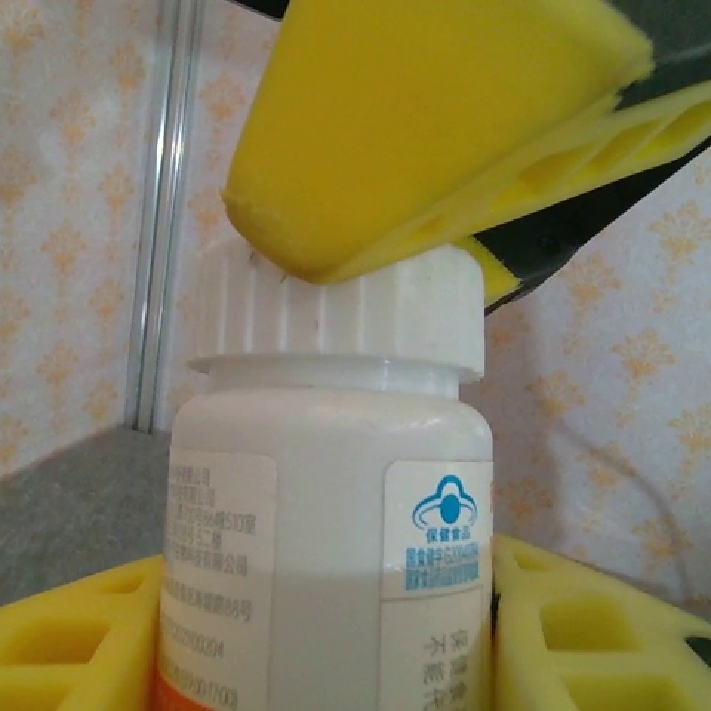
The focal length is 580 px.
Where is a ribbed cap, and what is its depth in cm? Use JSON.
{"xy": [416, 310], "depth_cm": 7.0}
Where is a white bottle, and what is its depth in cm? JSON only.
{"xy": [331, 473], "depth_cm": 6.3}
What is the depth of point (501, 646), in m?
0.07
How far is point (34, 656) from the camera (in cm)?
7.0
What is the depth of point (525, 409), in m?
0.63
